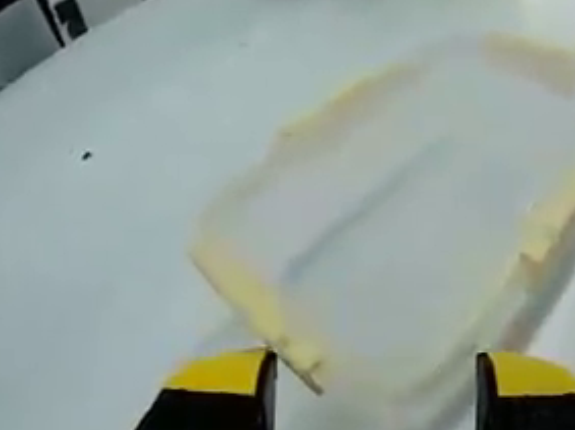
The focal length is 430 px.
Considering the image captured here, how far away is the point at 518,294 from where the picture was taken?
16.6 cm

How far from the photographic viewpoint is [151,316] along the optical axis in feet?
0.73

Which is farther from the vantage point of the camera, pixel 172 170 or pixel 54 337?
pixel 172 170

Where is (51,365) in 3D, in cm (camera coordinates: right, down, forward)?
(-14.4, 9.2, 21.9)

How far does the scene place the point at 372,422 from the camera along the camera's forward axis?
0.502 feet

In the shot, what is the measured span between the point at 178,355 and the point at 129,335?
3.7 centimetres

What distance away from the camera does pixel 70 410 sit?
0.638 ft

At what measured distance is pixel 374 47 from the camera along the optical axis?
0.36m

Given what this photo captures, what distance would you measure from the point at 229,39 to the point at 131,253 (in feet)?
1.03

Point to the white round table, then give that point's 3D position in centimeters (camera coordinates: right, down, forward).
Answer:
[37,243], at (-20.4, 2.9, 30.7)

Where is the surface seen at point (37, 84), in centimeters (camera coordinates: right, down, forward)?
(-45.7, -20.6, 65.0)

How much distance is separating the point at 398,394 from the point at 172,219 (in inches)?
7.04

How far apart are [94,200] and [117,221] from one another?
0.147 feet

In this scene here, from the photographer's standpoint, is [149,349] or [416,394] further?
[149,349]

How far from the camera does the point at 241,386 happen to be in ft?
0.32

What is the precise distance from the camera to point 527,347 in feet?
0.49

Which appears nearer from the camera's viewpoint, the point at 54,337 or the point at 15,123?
the point at 54,337

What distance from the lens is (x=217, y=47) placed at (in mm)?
468
